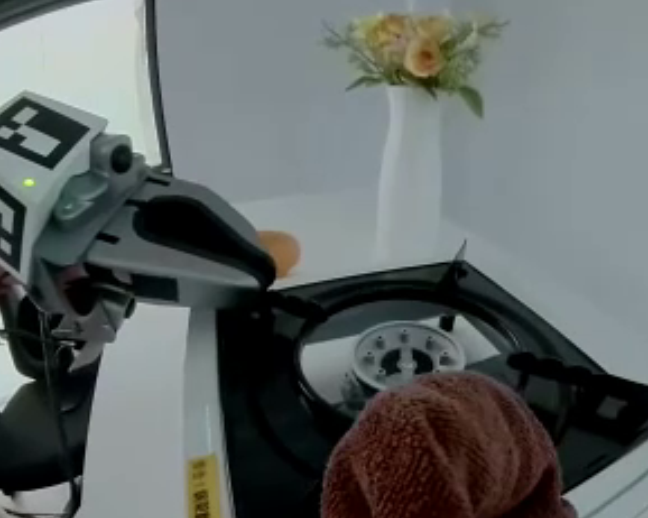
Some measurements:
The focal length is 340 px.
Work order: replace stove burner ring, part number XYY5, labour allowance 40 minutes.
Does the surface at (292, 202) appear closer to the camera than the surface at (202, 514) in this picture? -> No
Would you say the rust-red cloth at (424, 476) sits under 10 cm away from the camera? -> Yes
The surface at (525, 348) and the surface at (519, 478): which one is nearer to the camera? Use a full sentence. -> Comparing the surface at (525, 348) with the surface at (519, 478), the nearer to the camera is the surface at (519, 478).
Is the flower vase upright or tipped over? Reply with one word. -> Upright
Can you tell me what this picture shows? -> A grey robot gripper reaches over a black gas stove on a white counter, with a brown cloth in the foreground and a white vase of flowers behind.
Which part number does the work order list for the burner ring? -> Part number XYY5
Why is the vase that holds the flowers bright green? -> The vase isn't green; it's white.
